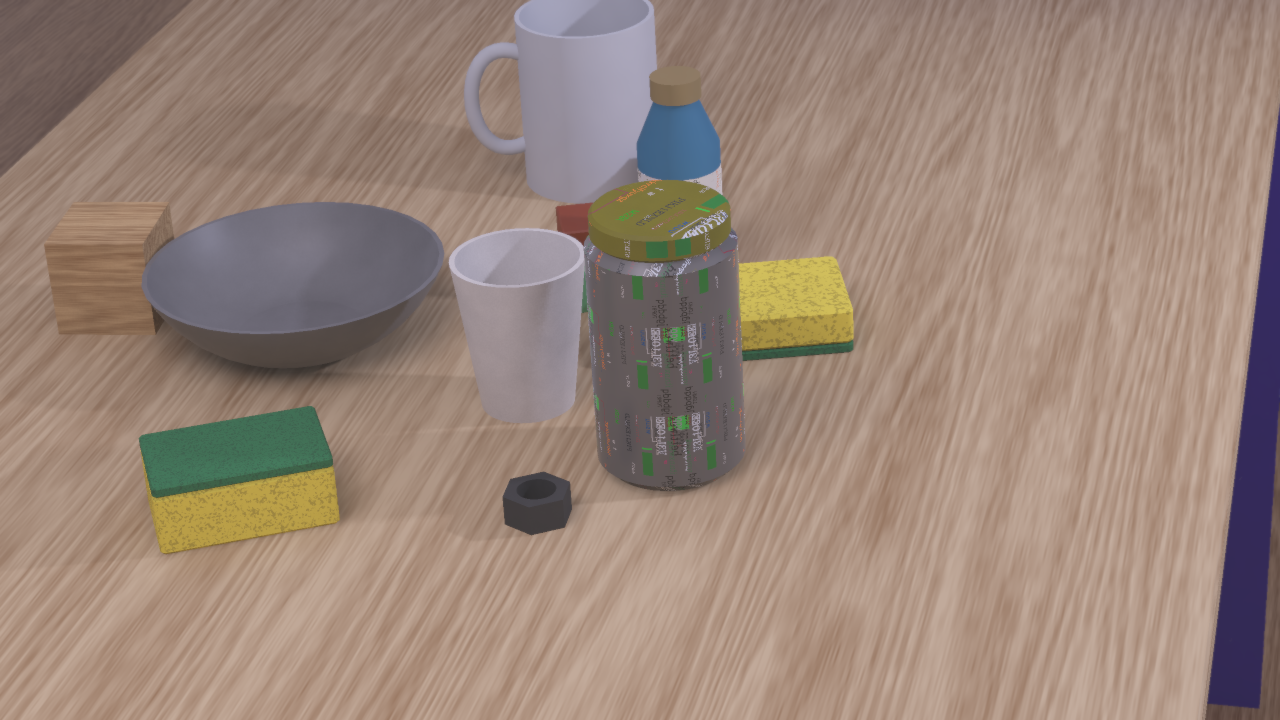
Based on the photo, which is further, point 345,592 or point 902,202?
point 902,202

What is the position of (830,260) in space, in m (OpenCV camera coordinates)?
(0.113, -0.059, 1.640)

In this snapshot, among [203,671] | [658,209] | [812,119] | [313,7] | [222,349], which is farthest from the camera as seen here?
[313,7]

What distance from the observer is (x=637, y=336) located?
4.658ft

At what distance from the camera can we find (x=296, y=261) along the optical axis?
66.91 inches

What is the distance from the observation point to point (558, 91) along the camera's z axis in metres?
1.764

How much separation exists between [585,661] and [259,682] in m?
0.156

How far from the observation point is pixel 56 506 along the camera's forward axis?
1485 mm

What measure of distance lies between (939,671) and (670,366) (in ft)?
0.737

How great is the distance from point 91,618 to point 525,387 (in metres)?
0.278

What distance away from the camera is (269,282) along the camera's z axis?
1.691 meters

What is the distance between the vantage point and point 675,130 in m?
1.612

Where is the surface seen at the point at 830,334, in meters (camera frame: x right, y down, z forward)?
(0.109, -0.015, 1.588)

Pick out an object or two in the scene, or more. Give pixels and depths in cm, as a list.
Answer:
- jar (665, 334): 141.7 cm
- nut (537, 503): 142.9 cm

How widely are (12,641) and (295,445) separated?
7.03 inches

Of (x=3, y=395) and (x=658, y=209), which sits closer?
(x=658, y=209)

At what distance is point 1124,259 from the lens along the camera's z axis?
5.526 ft

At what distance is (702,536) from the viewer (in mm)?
1424
